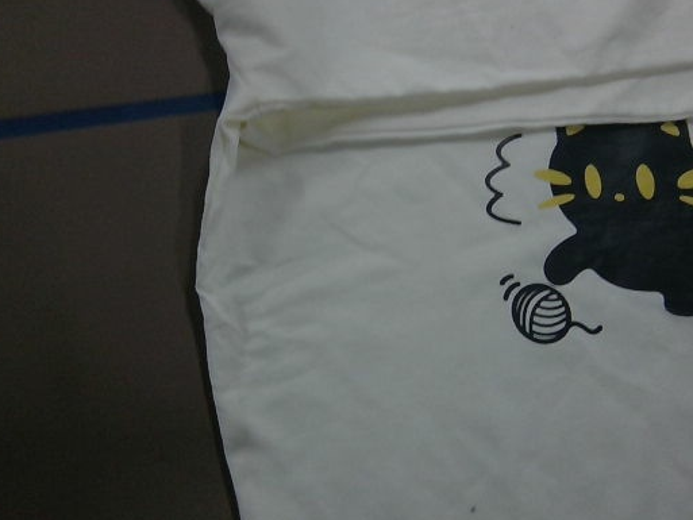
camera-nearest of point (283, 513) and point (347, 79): point (283, 513)
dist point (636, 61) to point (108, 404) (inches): 12.6
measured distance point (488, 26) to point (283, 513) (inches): 10.3
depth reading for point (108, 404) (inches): 10.4
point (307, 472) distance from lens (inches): 10.4
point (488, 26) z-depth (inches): 13.2
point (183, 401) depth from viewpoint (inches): 10.6
